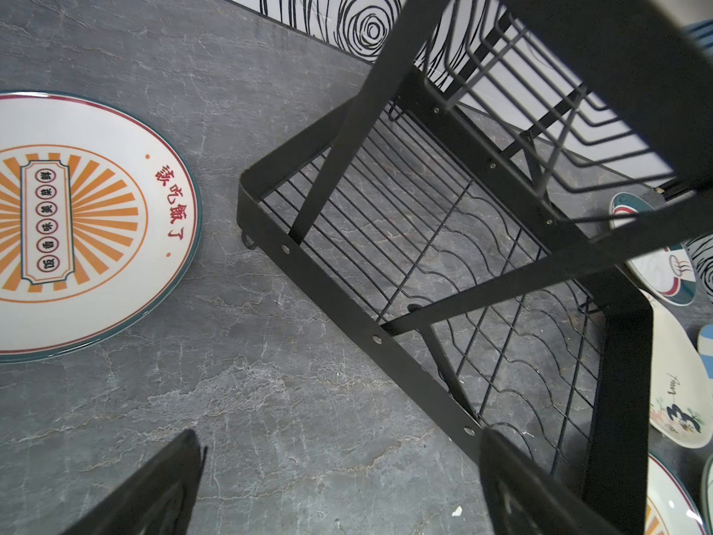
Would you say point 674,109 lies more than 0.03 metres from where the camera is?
Yes
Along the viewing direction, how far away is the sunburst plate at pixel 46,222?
About 0.214 metres
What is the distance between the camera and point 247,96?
About 0.336 metres
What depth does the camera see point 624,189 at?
About 0.637 metres
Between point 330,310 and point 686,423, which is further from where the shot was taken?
Point 686,423
